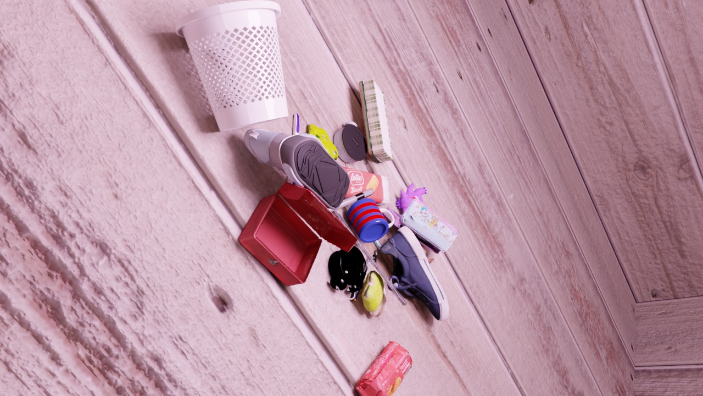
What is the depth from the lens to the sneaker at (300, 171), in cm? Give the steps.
Edge pixels: (247, 130), (346, 195)
True size across the line of sight ≈ 24.3 cm
Size in the image = √((346 - 247)² + (195 - 130)²) = 118 px
Focal length ≈ 500 px
Depth = focal length × true size / size in the image = 500 × 24.3 / 118 = 103.0 cm
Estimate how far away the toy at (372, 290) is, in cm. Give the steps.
Edge pixels: (373, 270), (373, 316)
True size across the line of sight ≈ 10.7 cm
Size in the image = 316 - 270 = 46 px
Depth = focal length × true size / size in the image = 500 × 10.7 / 46 = 116.3 cm
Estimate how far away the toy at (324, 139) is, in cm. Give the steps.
Edge pixels: (307, 125), (338, 157)
True size across the line of sight ≈ 10.4 cm
Size in the image = √((338 - 307)² + (157 - 125)²) = 45 px
Depth = focal length × true size / size in the image = 500 × 10.4 / 45 = 115.6 cm
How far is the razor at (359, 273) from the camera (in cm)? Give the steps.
Edge pixels: (354, 246), (355, 300)
True size across the line of sight ≈ 12.8 cm
Size in the image = √((355 - 354)² + (300 - 246)²) = 54 px
Depth = focal length × true size / size in the image = 500 × 12.8 / 54 = 118.5 cm
